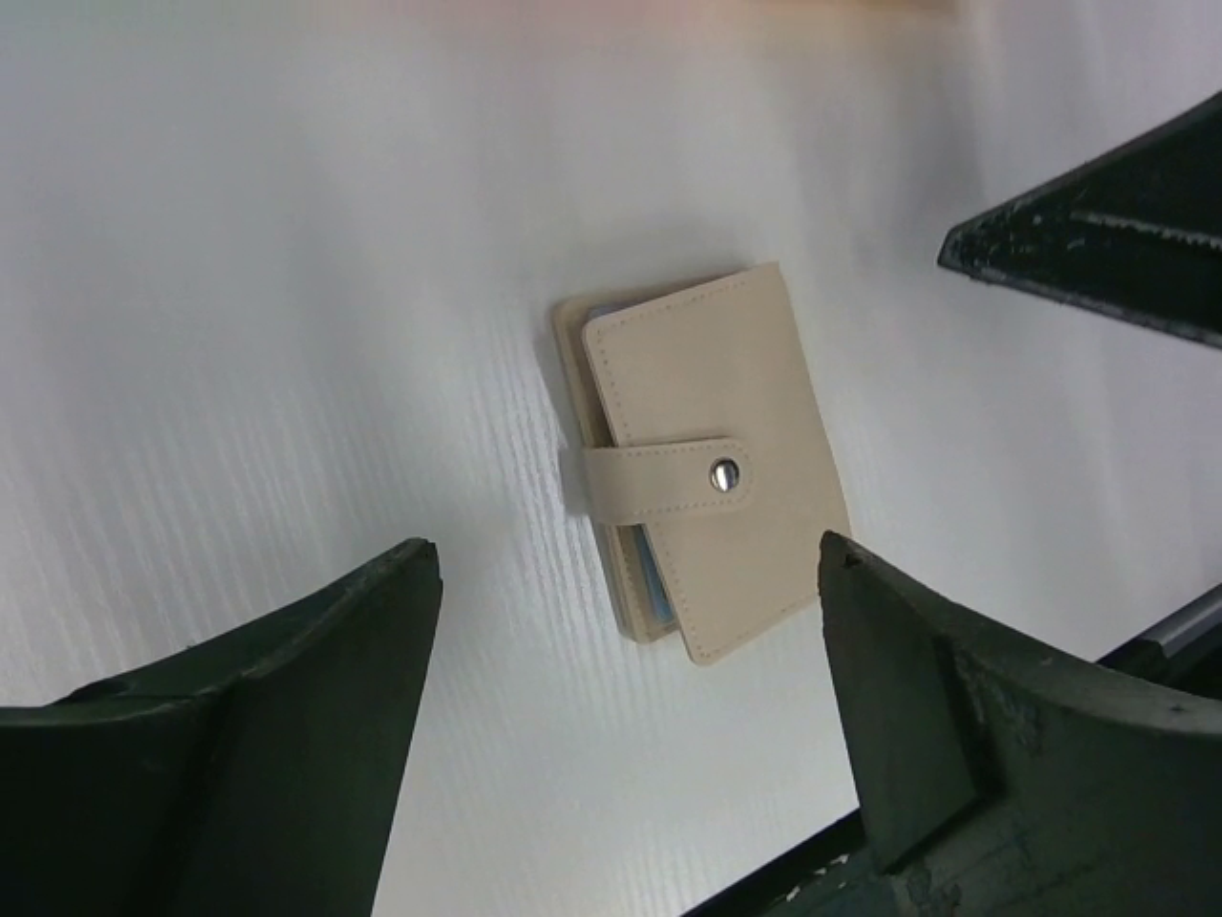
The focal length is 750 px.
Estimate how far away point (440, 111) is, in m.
0.198
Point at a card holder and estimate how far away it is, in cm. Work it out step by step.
Pixel: (711, 469)
Edge pixels: (667, 288), (748, 639)
Span in the image = √((748 − 667)² + (639 − 288)²) = 360 px
Real span ≈ 11.1 cm
Depth = focal length × real span ÷ span in the image = 750 × 11.1 ÷ 360 = 23.1 cm
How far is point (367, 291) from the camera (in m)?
0.190
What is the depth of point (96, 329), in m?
0.165
